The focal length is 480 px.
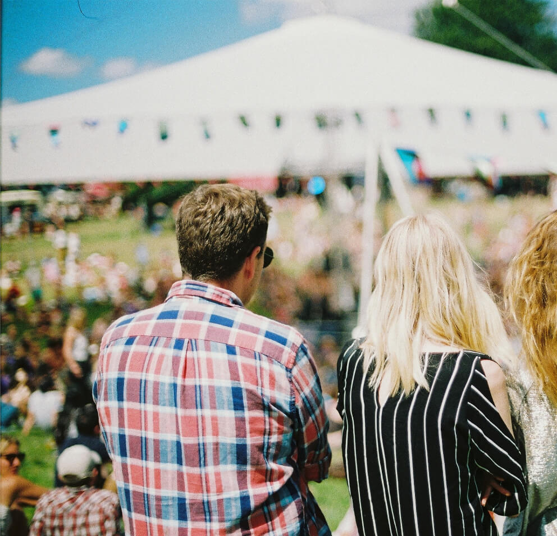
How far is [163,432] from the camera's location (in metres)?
1.14

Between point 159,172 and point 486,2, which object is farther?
point 486,2

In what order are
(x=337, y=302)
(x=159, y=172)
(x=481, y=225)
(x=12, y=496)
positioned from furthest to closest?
(x=481, y=225), (x=337, y=302), (x=159, y=172), (x=12, y=496)

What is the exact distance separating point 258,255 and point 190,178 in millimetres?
2169

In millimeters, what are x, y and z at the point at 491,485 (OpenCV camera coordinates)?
(550, 563, 1242)

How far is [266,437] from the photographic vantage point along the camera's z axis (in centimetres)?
113

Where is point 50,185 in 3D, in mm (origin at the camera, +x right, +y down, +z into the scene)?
(-1800, -649, 3789)

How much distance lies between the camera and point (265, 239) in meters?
1.34

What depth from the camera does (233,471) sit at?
3.68ft

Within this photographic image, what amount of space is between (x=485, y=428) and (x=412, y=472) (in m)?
0.20

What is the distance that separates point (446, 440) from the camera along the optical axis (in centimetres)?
113

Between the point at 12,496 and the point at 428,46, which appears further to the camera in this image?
the point at 428,46

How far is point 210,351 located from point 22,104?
284cm

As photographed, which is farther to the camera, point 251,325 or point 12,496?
point 12,496

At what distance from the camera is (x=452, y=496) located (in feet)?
3.77

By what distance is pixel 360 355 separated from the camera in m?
1.30

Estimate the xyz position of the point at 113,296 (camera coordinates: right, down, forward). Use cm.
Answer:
(-203, 35, 591)

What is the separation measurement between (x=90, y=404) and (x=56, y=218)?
3862 mm

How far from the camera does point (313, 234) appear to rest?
30.5ft

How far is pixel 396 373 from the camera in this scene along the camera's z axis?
1.18 m

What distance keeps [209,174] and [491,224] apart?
12.7 metres

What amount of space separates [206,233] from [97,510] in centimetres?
128

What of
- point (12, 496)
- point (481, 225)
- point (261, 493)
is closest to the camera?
point (261, 493)
